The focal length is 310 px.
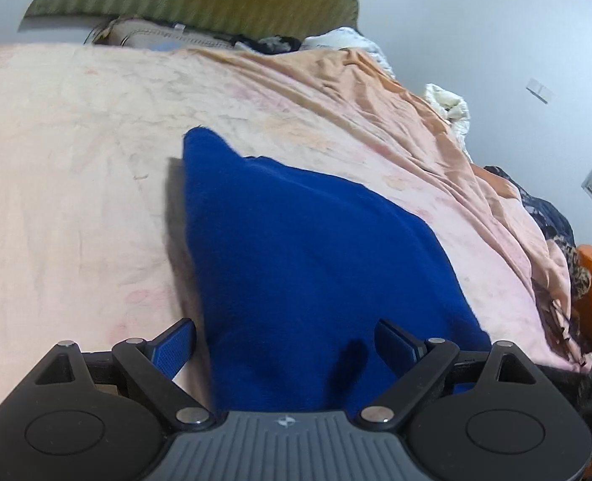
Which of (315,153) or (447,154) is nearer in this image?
(315,153)

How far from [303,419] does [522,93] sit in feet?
7.201

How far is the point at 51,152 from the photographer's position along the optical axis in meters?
0.188

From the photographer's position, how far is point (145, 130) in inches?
10.57

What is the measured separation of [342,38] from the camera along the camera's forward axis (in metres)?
0.745

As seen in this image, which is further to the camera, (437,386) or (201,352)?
(201,352)

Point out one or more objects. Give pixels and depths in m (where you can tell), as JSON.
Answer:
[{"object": "dark blue knitted garment", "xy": [310, 254]}, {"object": "olive padded headboard", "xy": [204, 1], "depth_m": 1.066}, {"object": "pink bedsheet", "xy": [58, 177], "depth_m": 0.176}]

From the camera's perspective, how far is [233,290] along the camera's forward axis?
0.460 feet

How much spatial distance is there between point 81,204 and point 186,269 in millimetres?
86

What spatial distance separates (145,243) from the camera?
0.576 ft

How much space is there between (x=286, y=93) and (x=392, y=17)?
198.3 cm

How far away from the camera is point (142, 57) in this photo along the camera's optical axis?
0.442 m

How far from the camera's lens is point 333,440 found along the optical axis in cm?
5.3

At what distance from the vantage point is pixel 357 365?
0.136 m

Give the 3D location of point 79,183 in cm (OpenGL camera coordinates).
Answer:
(-15.2, 4.2, -18.3)

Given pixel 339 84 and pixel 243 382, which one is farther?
pixel 339 84

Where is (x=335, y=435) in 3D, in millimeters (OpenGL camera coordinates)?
(8, -39, -54)

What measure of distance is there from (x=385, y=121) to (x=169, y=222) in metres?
0.526
